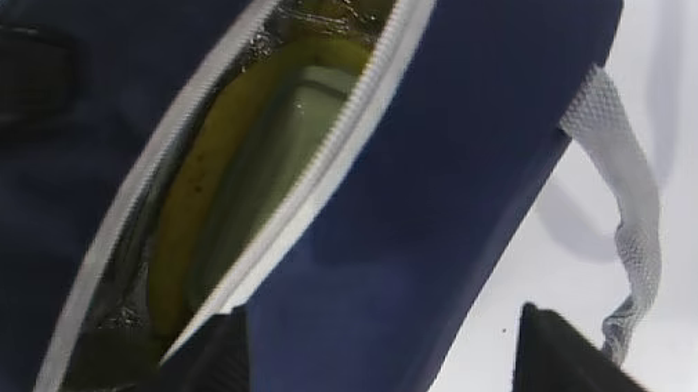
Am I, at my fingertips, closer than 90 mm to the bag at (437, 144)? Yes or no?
Yes

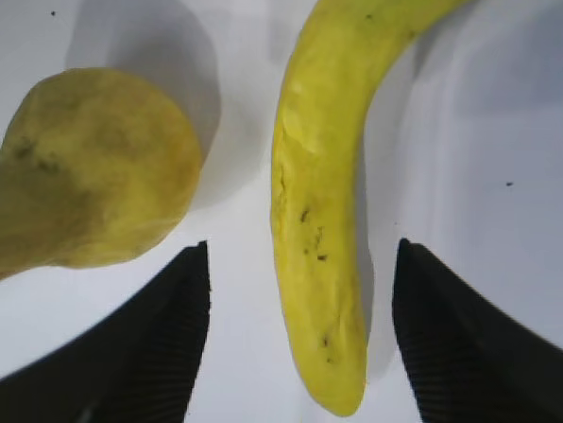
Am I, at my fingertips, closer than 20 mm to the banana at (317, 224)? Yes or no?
No

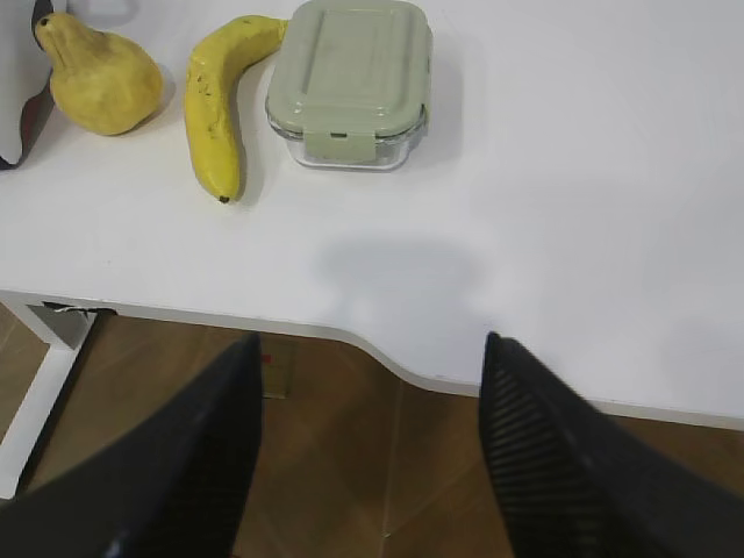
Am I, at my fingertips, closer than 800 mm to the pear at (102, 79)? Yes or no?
Yes

